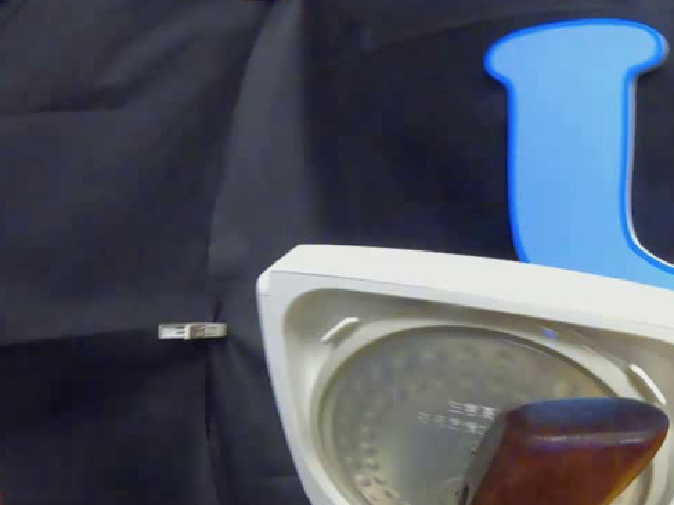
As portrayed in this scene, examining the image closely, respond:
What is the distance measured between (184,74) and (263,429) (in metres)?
0.636

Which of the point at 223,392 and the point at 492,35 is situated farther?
the point at 223,392

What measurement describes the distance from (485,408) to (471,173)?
0.284 metres

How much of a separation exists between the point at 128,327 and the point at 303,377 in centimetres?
49.4

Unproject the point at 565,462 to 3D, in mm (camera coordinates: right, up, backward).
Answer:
(36, -38, -56)

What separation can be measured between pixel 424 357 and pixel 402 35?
0.419 meters

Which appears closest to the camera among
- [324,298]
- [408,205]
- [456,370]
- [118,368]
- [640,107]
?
[456,370]

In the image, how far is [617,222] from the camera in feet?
0.937

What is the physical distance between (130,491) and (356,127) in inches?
28.93

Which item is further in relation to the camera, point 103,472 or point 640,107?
point 103,472

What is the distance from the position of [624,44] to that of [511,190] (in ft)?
0.579

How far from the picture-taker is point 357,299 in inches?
7.94

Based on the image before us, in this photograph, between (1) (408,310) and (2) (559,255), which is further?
(2) (559,255)

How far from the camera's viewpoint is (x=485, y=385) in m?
0.180

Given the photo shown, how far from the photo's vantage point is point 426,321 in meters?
0.185

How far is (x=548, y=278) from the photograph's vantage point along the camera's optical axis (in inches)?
6.67

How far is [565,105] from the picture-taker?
30.2 cm

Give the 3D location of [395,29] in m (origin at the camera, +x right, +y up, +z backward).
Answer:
(0.040, 0.294, -0.452)

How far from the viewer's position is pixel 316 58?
0.598m

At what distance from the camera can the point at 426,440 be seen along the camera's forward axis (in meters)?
0.204

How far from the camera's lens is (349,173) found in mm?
567

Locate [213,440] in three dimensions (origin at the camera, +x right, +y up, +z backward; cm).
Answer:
(-22.2, -32.8, -66.0)

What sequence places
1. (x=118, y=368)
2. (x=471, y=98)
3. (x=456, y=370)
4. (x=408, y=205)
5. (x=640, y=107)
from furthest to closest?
1. (x=118, y=368)
2. (x=408, y=205)
3. (x=471, y=98)
4. (x=640, y=107)
5. (x=456, y=370)
